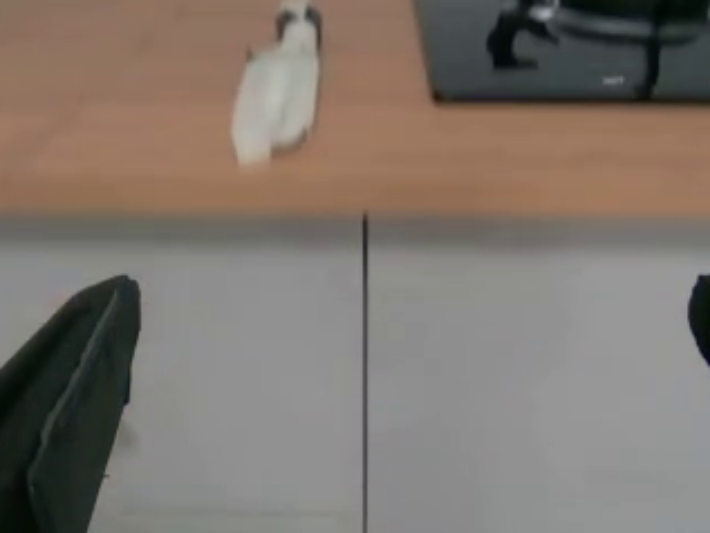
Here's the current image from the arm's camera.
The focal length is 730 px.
(1) Which object, pixel (686, 455) or pixel (32, 294), has more distance to the camera?
Solution: pixel (686, 455)
(2) Is pixel (399, 122) in excess of 30cm from the lens? Return a boolean.
Solution: true
(3) What's the depth to pixel (200, 366), in centimetres?
Solution: 42.3cm
(4) Give me the depth of pixel (437, 334). Report lengths in centimetres.
Solution: 41.4cm
(5) In this picture, how far from the camera is pixel (178, 328), in centimetres?
Solution: 40.5cm
(6) Compute the depth of pixel (316, 254) in camera coordinates. Report lengths in centimetres.
Solution: 37.9cm
